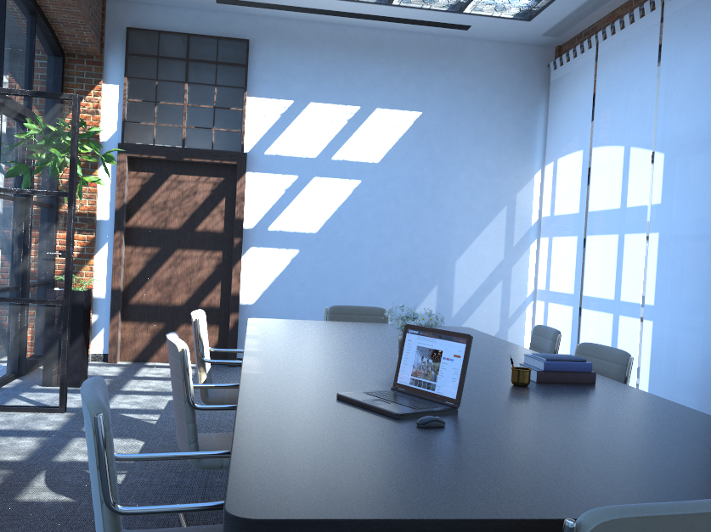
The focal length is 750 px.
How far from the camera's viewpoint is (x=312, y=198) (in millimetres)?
8741

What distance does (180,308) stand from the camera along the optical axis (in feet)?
28.3

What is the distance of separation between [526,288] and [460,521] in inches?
306

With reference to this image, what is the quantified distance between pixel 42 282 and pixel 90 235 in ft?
8.55

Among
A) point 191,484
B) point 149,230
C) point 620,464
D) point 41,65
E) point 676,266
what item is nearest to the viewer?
point 620,464

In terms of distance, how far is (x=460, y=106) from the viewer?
29.4ft

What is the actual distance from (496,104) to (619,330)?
11.1ft

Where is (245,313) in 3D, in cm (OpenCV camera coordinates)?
(-127, 55, 867)

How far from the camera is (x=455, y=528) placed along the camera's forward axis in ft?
5.14

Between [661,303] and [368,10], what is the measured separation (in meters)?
4.38

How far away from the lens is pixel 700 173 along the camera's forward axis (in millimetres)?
5771

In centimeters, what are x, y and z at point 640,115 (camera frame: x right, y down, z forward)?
(258, -136, 677)

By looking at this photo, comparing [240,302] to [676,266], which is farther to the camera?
[240,302]

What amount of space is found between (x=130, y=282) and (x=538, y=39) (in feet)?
18.0

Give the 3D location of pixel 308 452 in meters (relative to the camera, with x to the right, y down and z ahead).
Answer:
(-0.13, 0.51, 2.04)

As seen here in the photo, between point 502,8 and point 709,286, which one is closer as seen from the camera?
point 709,286

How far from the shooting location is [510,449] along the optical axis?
7.16 feet

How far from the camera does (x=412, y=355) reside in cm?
292

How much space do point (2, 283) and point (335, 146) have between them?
4118 millimetres

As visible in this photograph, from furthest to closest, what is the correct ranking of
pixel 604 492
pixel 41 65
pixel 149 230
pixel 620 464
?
pixel 149 230
pixel 41 65
pixel 620 464
pixel 604 492

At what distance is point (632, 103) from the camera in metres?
6.93

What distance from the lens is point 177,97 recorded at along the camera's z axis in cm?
848
